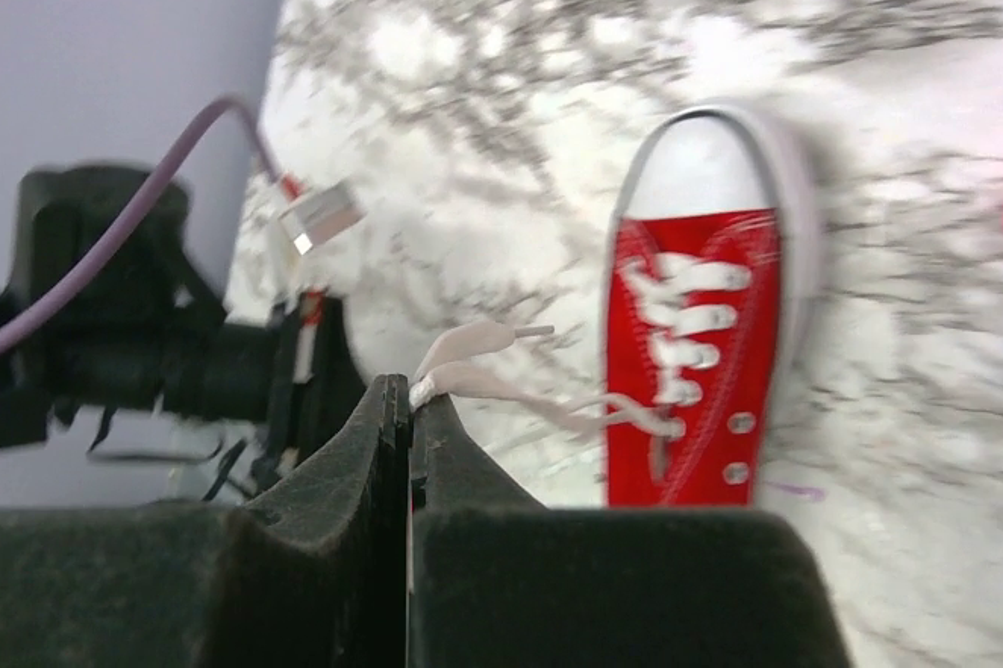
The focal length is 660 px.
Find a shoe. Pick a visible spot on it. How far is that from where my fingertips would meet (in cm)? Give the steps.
Where the fingertips would meet: at (415, 392), depth ≈ 14.9 cm
Shoe: at (717, 232), depth ≈ 25.3 cm
Forward = object depth - fingertip depth = 25.3 - 14.9 = 10.4 cm
Right of the fingertips ≈ 11.3 cm
Down from the fingertips ≈ -4.8 cm
Distance = √(forward² + right² + down²) = √(10.4² + 11.3² + (-4.8)²) = 16.1 cm
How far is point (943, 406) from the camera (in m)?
0.236
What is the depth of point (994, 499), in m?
0.224
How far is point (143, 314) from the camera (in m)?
0.315
